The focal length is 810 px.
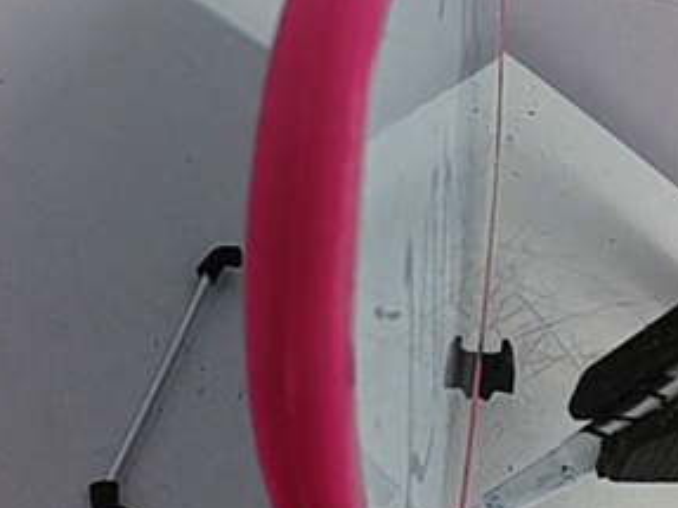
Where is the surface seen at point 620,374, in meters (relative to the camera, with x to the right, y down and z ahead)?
(0.059, 0.026, 0.161)

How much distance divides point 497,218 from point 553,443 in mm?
170

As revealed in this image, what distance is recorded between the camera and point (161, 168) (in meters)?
0.425

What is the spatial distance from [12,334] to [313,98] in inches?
12.32

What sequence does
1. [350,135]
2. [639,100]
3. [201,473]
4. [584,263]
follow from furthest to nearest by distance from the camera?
[639,100] → [584,263] → [201,473] → [350,135]

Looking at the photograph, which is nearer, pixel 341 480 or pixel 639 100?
pixel 341 480

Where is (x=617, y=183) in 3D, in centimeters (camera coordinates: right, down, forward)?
(23.7, -5.8, 65.4)

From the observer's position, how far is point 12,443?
0.293 m

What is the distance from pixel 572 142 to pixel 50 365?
1.600 feet

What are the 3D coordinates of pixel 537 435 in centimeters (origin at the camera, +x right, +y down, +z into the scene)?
(10.8, 10.1, 42.6)

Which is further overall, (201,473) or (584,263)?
(584,263)

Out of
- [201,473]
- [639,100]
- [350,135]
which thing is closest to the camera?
[350,135]

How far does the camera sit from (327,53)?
46 millimetres

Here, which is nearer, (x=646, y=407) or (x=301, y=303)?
(x=301, y=303)

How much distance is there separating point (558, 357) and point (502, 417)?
0.242 ft

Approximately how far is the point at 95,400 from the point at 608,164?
50.2 cm

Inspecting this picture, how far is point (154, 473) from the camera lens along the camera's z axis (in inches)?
12.42

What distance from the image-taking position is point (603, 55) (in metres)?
0.704

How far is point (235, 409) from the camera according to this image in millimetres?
353

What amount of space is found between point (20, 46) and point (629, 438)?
1.310 ft

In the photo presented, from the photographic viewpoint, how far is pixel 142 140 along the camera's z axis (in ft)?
1.413

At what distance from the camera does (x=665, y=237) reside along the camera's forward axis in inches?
25.05

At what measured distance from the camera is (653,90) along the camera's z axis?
69.9 centimetres
